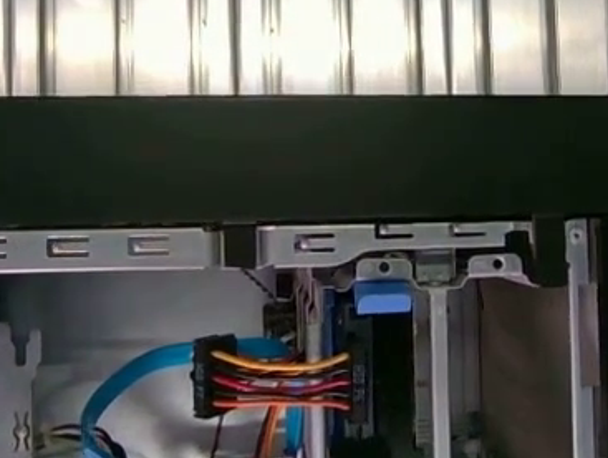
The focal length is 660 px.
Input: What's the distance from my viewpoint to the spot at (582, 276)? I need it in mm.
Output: 195 mm
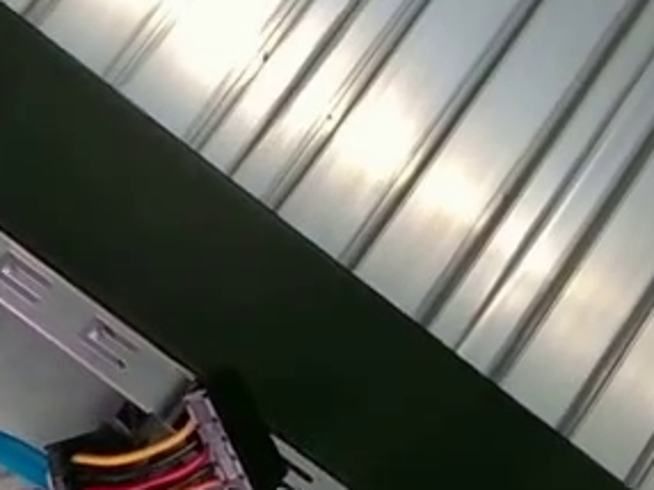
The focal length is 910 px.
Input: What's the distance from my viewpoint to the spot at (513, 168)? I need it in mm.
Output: 398 mm
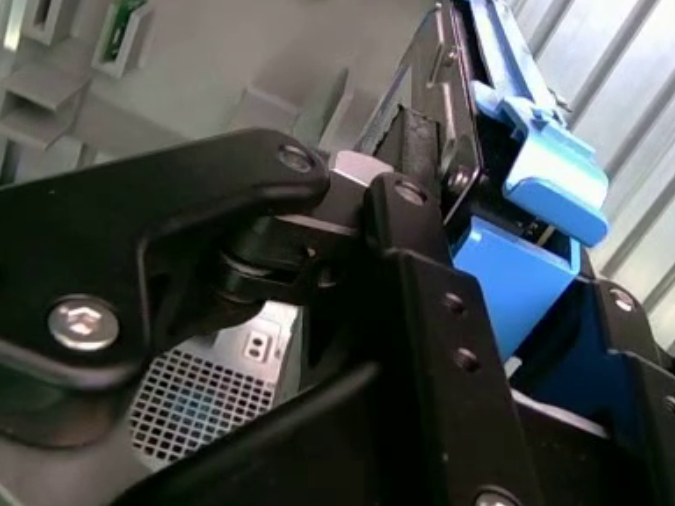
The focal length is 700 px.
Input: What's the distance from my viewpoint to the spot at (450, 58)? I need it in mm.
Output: 179 mm
